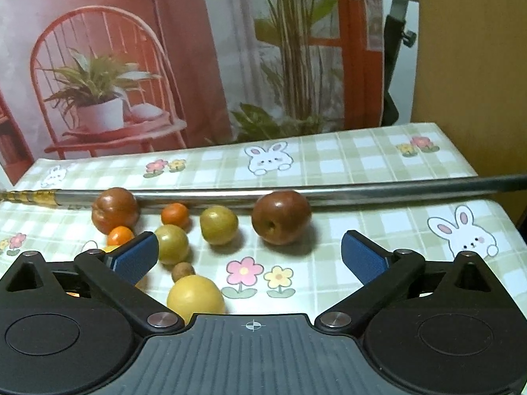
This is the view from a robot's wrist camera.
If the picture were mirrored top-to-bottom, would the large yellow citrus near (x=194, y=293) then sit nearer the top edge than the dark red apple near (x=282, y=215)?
yes
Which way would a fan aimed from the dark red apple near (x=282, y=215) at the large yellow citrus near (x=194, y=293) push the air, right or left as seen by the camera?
left
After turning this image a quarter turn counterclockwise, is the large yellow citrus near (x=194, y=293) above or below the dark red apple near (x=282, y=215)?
below
